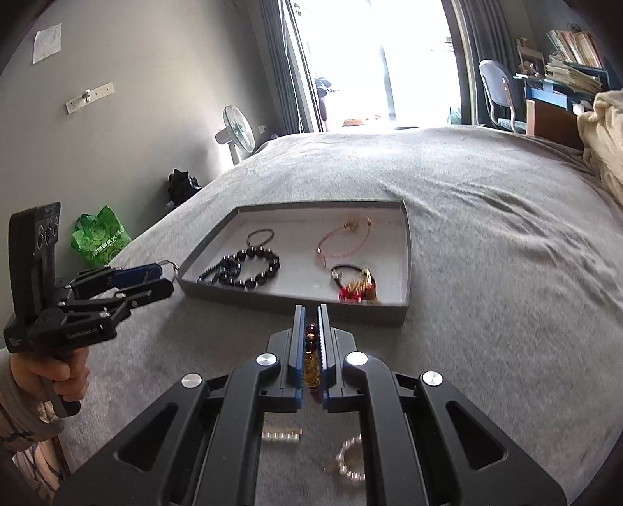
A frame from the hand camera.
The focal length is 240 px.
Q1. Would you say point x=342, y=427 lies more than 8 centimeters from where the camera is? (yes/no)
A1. yes

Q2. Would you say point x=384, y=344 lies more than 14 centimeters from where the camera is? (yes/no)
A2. yes

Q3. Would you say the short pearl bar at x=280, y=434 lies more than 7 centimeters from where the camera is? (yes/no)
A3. yes

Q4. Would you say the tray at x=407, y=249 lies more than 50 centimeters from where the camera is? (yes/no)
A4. no

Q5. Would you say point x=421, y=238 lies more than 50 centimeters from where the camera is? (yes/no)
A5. no

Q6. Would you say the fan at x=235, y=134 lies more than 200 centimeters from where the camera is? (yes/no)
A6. no

